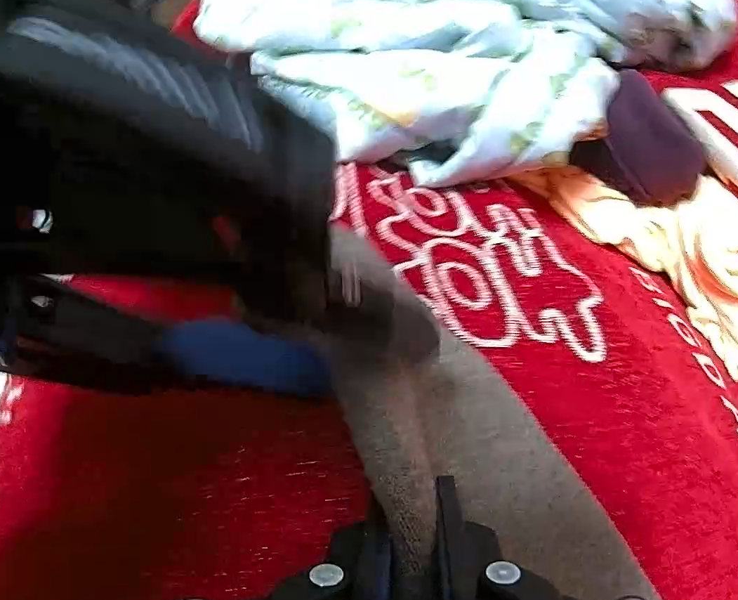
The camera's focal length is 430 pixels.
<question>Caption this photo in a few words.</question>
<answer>Robot gripper holding grey fabric</answer>
<question>Report the depth value at the grey garment at pixel (491, 409).</question>
<answer>5.9 inches</answer>
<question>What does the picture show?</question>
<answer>A black gripper holds a piece of grey-brown fabric over a patterned blanket, with another dark mechanical arm at the left and crumpled cloths in the background.</answer>
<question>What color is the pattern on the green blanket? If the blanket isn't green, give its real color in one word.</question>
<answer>Red</answer>
<question>From the camera, how far is the spot at pixel (521, 178)?</question>
<answer>12.8 inches</answer>
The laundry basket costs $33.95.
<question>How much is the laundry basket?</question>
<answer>The laundry basket costs $33.95.</answer>
